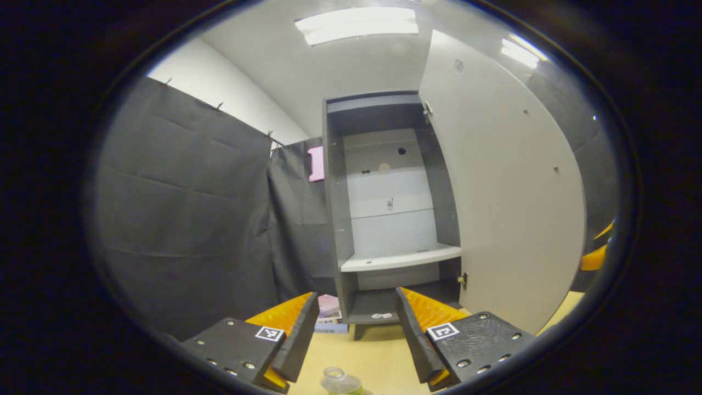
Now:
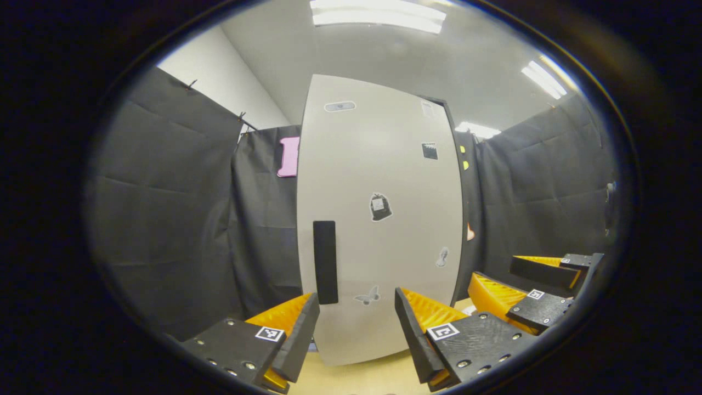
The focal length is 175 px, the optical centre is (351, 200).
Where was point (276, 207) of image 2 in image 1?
[314, 206]
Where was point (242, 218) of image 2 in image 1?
[281, 220]
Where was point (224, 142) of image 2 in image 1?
[258, 156]
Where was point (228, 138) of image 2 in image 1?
[261, 153]
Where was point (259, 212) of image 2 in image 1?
[298, 212]
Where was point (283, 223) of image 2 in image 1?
[317, 220]
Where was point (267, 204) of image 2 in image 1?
[305, 204]
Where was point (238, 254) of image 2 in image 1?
[278, 256]
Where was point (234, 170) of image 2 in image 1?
[270, 178]
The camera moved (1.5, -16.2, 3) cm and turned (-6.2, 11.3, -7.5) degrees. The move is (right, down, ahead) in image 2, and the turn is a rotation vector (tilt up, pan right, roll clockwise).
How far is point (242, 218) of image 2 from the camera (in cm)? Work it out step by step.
Same point in image 1: (281, 220)
Lens distortion: too large to triangulate
Estimated depth ≈ 91.7 cm
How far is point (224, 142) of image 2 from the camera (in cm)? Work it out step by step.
Same point in image 1: (258, 156)
Lens distortion: too large to triangulate
Estimated depth ≈ 95.3 cm
